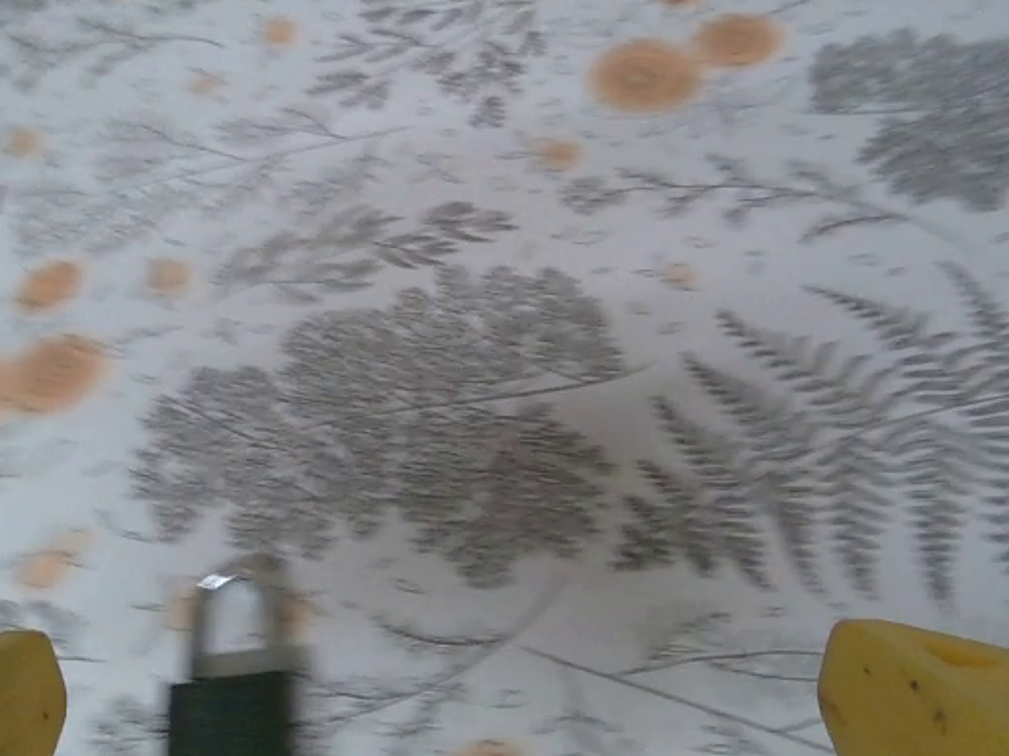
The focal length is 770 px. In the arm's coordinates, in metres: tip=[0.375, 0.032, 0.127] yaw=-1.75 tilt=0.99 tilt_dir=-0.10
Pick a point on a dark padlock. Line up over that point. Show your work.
Dark padlock: at (231, 729)
Spot straight below the gripper: (493, 749)
Offset right in the picture ≈ -0.064 m
Offset up in the picture ≈ 0.005 m
Picture right, in the arm's axes = (cos(yaw), sin(yaw)) = (cos(-1.75), sin(-1.75)) = (-0.178, -0.984)
Picture up, in the arm's axes = (-sin(yaw), cos(yaw)) = (0.984, -0.178)
Move = offset right × picture right + offset up × picture up = -0.064 × (-0.178, -0.984) + 0.005 × (0.984, -0.178) = (0.016, 0.062) m
New position = tip + move = (0.375, 0.032) + (0.016, 0.062) = (0.391, 0.094) m
Distance to move = √(0.016² + 0.062²) = 0.064 m
Lined up before moving (within 0.02 m)? 0.064 ≥ 0.02, so no
